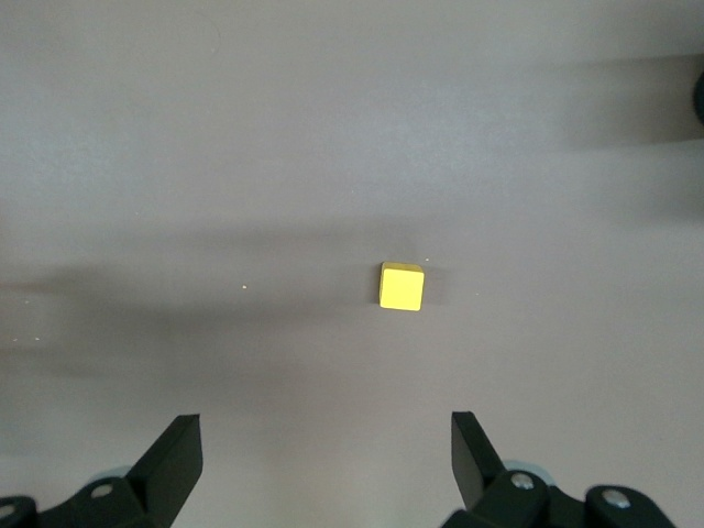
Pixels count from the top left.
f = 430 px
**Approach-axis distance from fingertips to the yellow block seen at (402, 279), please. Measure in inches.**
14.3 inches

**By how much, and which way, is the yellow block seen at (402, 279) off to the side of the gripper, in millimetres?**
right by 72 millimetres

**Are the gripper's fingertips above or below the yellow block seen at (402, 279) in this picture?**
below

